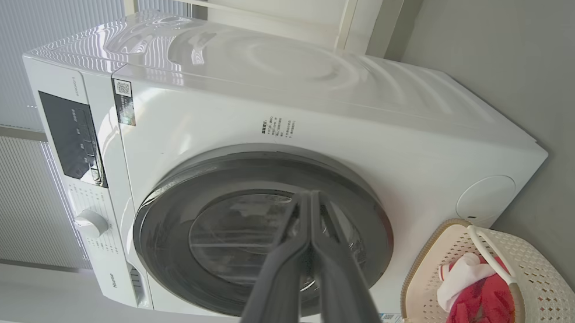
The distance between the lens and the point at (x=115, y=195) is 49.7 cm.
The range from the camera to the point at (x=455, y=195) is 45.5 cm.
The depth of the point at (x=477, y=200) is 45.8 cm.
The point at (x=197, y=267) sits 54.5 cm from the camera.
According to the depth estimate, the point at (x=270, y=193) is 44.1 cm from the camera.
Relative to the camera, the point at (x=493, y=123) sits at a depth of 51.6 cm.
